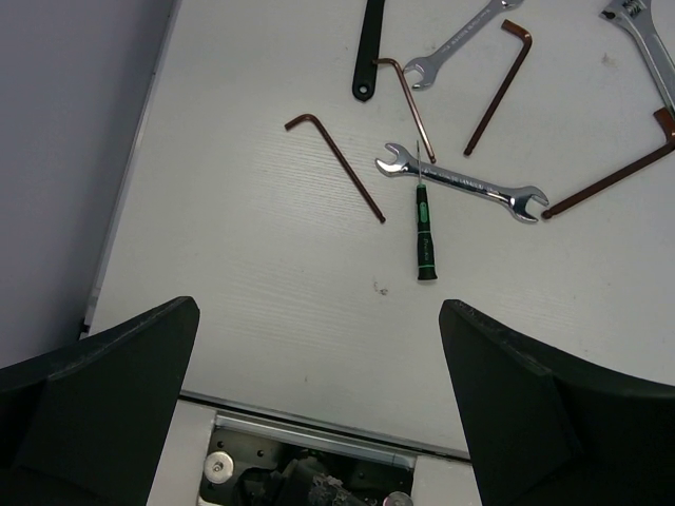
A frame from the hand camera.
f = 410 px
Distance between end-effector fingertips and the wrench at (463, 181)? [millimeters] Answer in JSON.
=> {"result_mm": 327}
